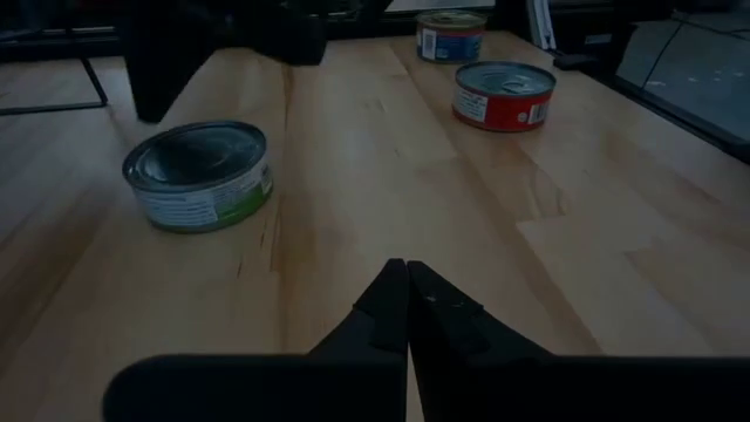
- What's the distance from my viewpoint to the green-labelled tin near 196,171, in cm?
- 21.8 cm
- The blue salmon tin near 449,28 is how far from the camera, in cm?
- 42.8 cm
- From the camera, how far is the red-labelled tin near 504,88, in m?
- 0.303 m
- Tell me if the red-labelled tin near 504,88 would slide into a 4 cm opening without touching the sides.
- No
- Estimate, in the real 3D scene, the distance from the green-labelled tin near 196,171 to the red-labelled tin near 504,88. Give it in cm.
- 23.5 cm
